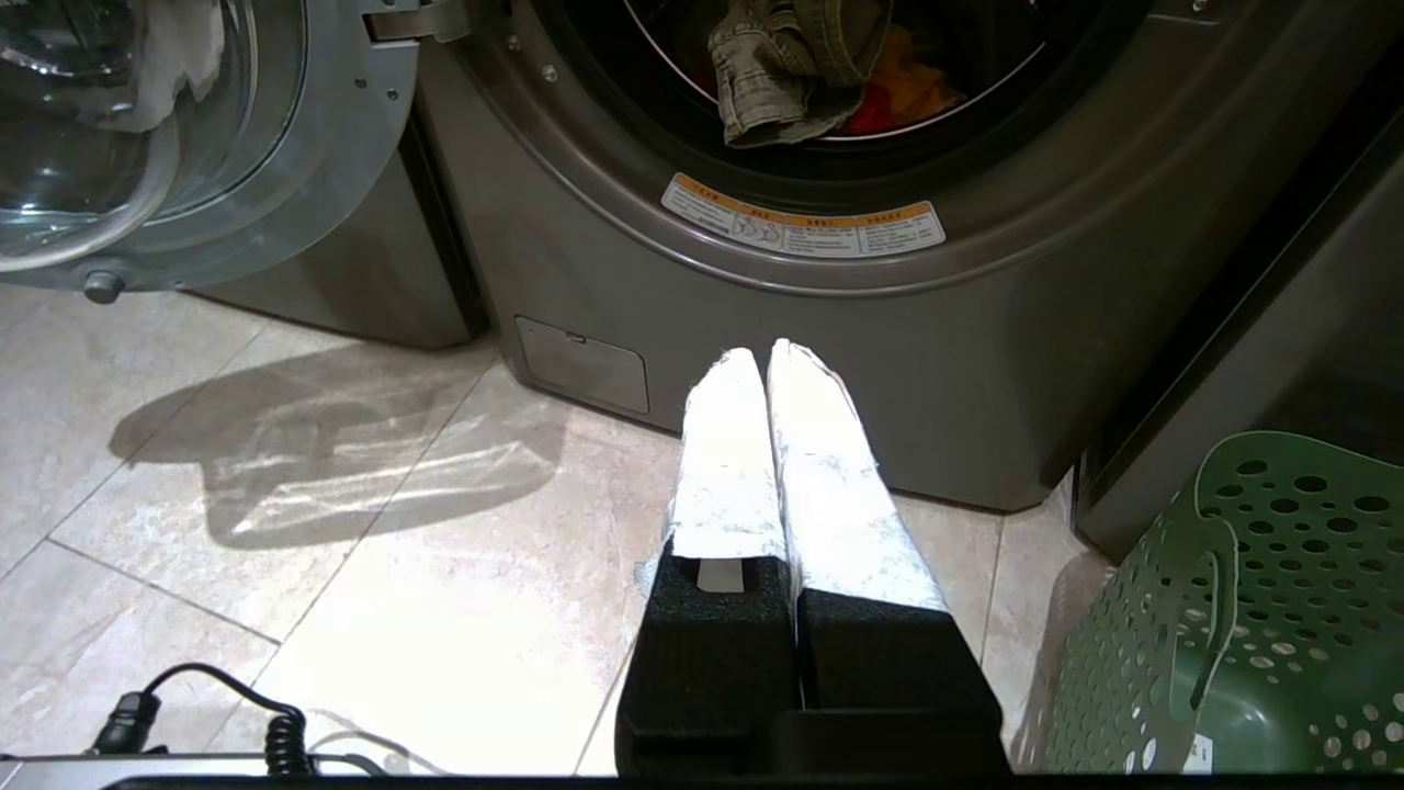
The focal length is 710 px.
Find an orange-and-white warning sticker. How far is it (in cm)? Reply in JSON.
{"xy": [894, 232], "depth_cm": 57.7}
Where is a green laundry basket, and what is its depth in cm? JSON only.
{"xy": [1294, 695], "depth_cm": 64.8}
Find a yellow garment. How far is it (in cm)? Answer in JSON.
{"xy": [918, 89], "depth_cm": 69.8}
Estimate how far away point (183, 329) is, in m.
0.980
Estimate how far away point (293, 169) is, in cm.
53.8
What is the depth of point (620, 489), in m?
0.824
